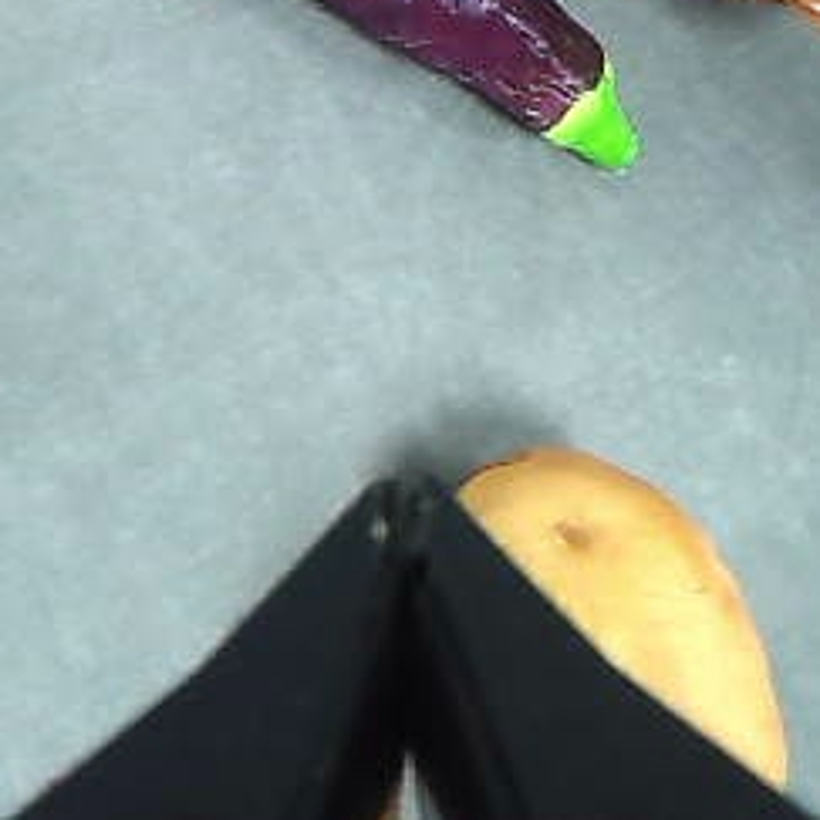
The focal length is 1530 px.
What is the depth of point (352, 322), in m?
0.34
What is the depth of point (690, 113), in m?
0.40
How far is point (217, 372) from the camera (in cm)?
31.9
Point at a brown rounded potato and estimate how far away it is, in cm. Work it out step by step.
Location: (598, 538)
Edge pixels: (518, 457), (780, 719)
Span in the image = √((780 - 518)² + (719 - 457)²) = 371 px
True span ≈ 7.3 cm
Distance = focal length × true span / span in the image = 1530 × 7.3 / 371 = 30.1 cm
